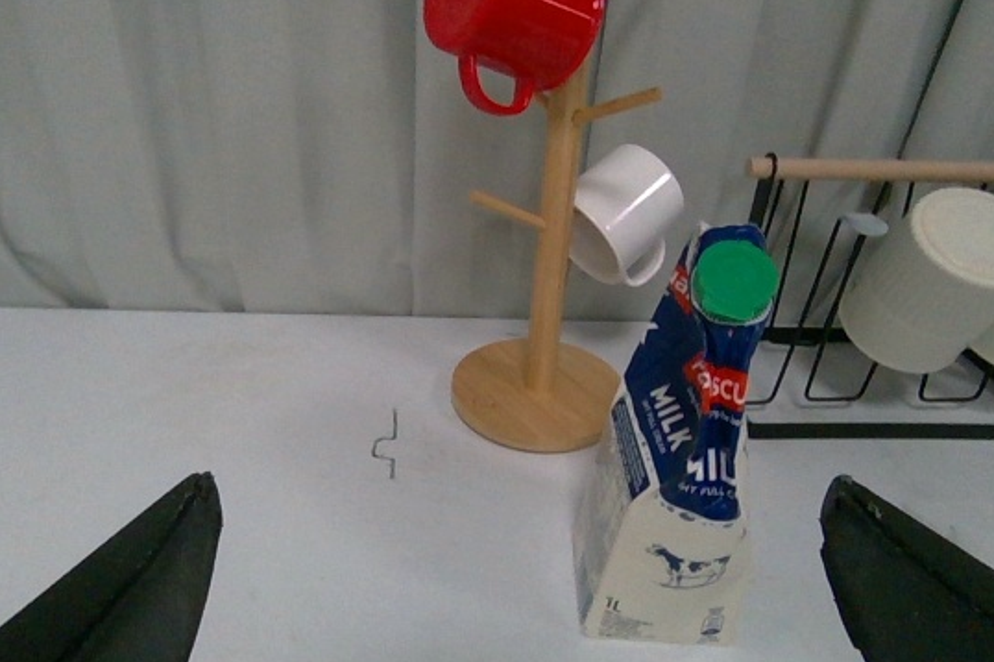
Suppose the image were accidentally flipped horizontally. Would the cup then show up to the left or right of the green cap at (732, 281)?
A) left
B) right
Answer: B
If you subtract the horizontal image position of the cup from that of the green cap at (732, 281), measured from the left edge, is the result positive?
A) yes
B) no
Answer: A
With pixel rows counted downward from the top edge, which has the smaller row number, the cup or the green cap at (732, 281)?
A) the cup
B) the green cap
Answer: A
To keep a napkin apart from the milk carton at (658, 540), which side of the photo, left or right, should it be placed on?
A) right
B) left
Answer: B
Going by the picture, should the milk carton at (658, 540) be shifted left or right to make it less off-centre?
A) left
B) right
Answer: A
